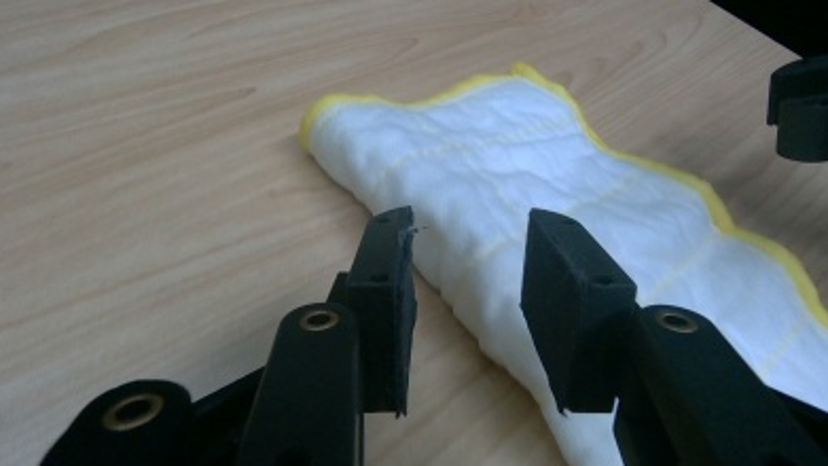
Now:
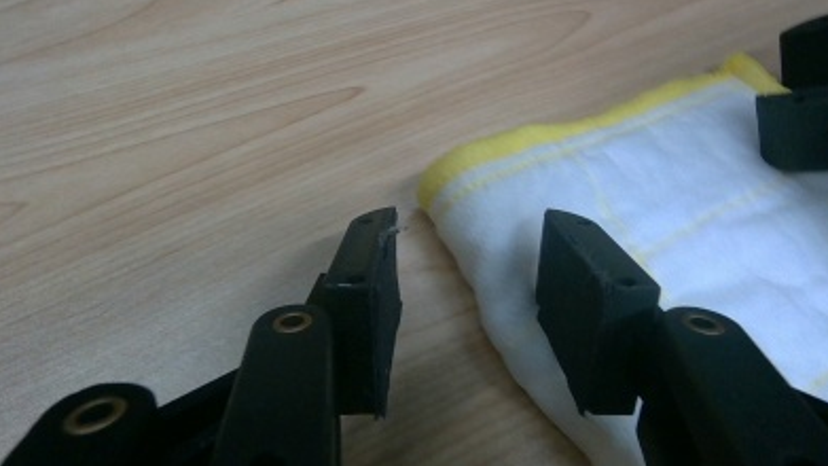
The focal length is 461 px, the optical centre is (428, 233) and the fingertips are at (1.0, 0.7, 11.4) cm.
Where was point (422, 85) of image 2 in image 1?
[298, 85]
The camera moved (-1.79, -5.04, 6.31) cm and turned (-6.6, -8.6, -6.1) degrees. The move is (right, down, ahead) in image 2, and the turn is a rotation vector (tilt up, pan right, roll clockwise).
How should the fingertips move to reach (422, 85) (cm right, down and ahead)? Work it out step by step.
In image 1: (298, 85)
Lens distortion: small
With the camera's turn undone = (298, 85) rotated by (6.6, 8.6, 6.1) degrees = (385, 19)
Parallax in y = 19 − 85 = -66 px
Pixels from centre = 19 − 233 = -214 px
Depth = (focal length × move down − pixels from centre × move ahead) ÷ parallax = (461 × (-5.04) − (-214) × 6.31) ÷ (-66) = (-2323.44 − (-1350.34)) ÷ (-66) = -973.1 ÷ (-66) = 14.7 cm
Right of the camera = (x − centre x) × depth ÷ focal length = (422 − 428) × 14.7 ÷ 461 = -0.2 cm
Down from the camera = (y − centre y) × depth ÷ focal length = (85 − 233) × 14.7 ÷ 461 = -4.7 cm
From the fingertips = (right, down, depth) − fingertips = (-0.2, -4.7, 14.7) − (1.0, 0.7, 11.4) = (-1.2, -5.4, 3.3) cm
Is that point where the fingertips would close? no
